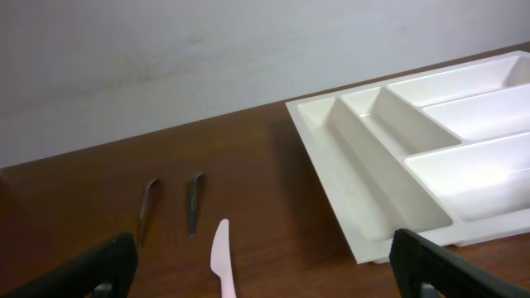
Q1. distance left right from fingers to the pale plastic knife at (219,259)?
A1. Roughly 0.050m left.

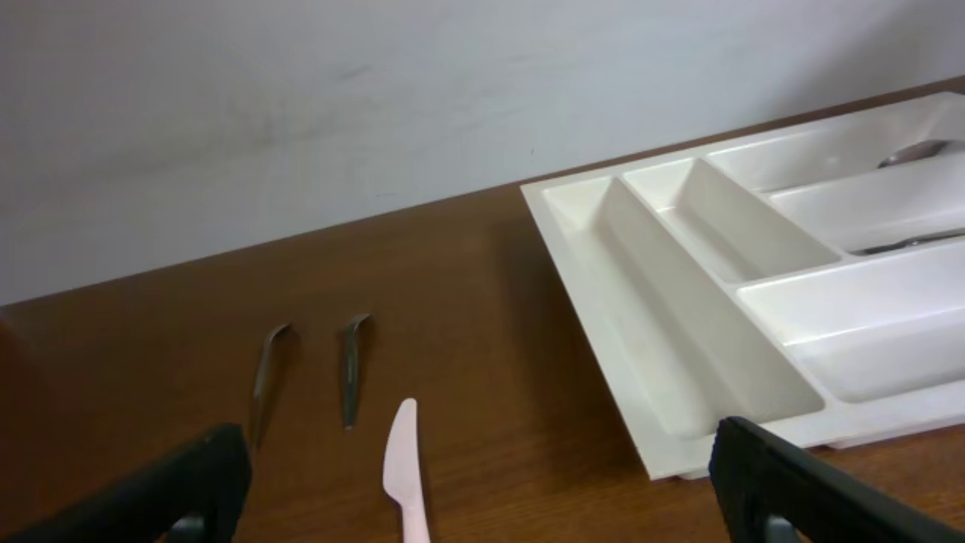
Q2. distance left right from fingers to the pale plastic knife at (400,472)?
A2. Roughly 0.049m left.

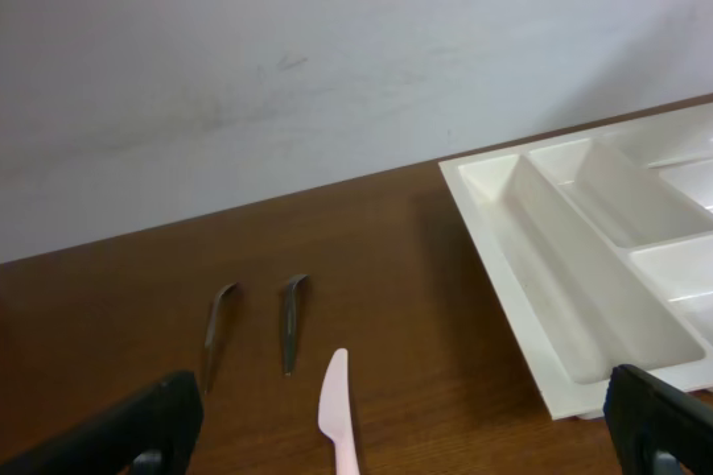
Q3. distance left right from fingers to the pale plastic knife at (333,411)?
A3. Roughly 0.050m left.

